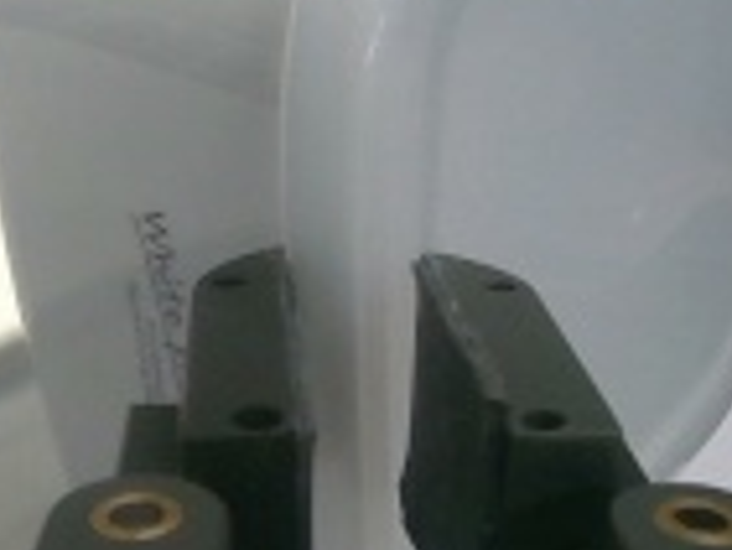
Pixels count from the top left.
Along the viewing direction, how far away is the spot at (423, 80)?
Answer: The spot at (423, 80) sits about 12.6 cm away.
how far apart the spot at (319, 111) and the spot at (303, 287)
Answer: Roughly 1.9 cm.
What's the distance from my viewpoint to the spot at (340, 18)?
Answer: About 11.6 cm.
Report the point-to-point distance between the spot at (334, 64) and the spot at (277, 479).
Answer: My estimate is 5.0 cm.
